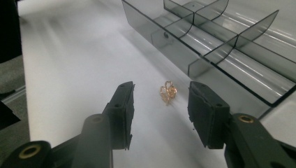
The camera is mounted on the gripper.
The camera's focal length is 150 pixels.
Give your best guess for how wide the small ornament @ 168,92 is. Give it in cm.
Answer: Around 1.7cm
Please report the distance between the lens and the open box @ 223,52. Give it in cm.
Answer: Around 14.6cm
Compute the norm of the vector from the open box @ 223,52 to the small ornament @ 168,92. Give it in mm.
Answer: Around 66mm
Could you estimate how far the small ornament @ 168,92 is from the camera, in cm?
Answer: Around 14.0cm
